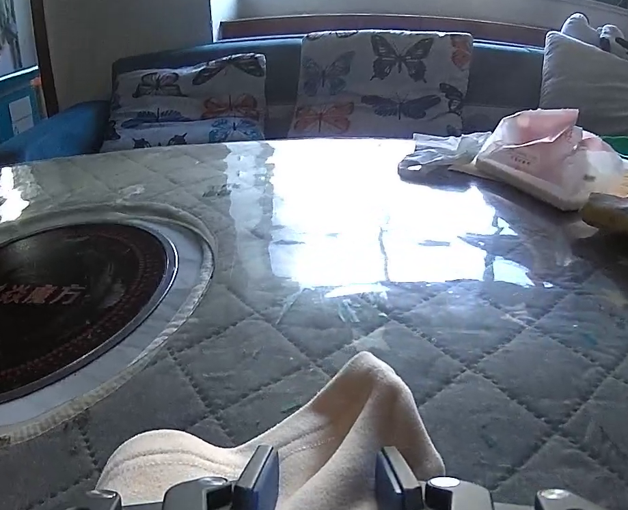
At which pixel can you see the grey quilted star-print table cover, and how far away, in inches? (x=566, y=385), 8.5 inches
